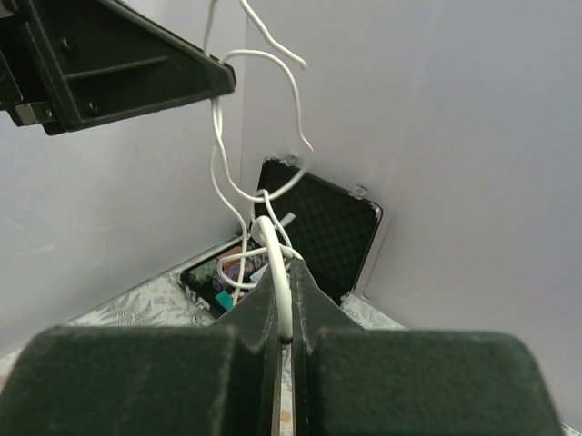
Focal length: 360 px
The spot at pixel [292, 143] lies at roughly 791 mm from the camera.
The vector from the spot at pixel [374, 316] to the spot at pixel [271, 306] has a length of 712 mm.
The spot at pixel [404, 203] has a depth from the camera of 670 mm.
